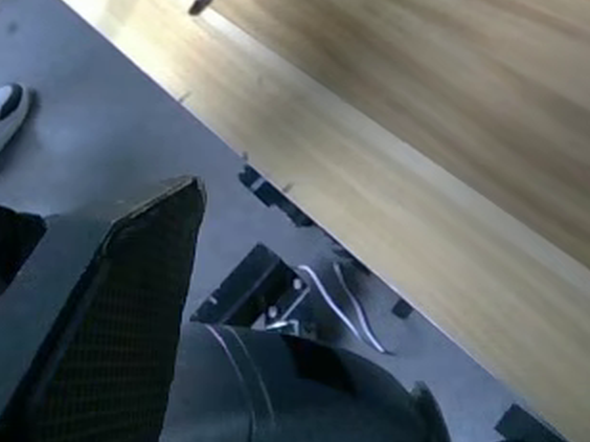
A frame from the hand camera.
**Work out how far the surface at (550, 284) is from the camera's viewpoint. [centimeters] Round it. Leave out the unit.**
30

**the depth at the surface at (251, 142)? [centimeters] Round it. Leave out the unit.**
41

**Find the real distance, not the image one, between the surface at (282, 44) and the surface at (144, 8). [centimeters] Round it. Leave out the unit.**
12

